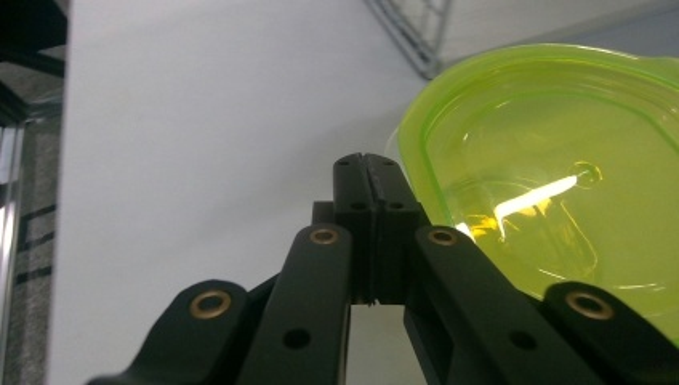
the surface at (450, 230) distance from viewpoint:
0.08 meters
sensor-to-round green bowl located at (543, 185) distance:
0.16 meters
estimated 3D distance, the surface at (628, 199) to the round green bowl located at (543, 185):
0.04 meters
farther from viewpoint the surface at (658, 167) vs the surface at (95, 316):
the surface at (658, 167)
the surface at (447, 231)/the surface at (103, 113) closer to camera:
the surface at (447, 231)
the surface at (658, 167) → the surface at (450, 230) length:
0.15 meters
